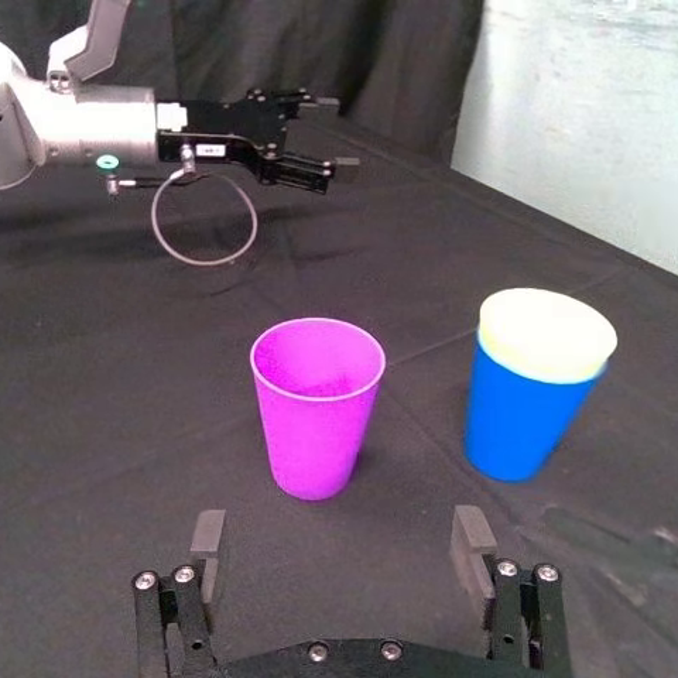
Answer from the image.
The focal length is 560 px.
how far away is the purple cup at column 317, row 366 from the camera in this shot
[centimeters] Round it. It's about 30 centimeters away.
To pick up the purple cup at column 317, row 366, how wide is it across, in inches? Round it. Just about 2 inches.
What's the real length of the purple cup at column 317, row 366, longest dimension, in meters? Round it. It's 0.09 meters long.
